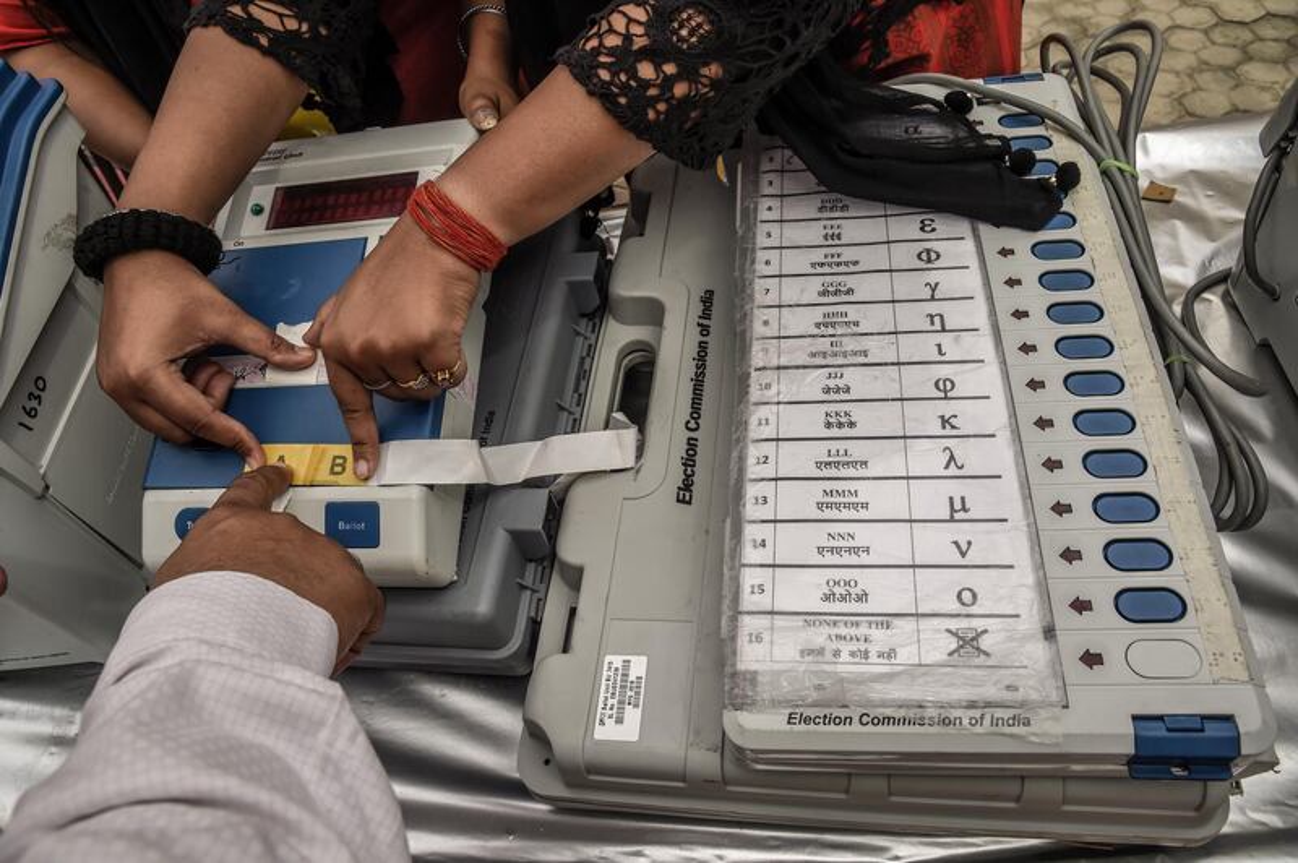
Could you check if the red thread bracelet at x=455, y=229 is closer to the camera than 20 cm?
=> No
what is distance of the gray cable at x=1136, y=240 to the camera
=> 58.5 cm
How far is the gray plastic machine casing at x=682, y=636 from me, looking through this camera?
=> 50.0 cm
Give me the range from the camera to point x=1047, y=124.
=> 61.7 cm
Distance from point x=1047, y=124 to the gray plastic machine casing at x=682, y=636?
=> 38.0 cm
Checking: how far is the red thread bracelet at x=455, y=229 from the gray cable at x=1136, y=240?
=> 38.2 cm
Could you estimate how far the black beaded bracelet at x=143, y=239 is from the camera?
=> 54.2 cm
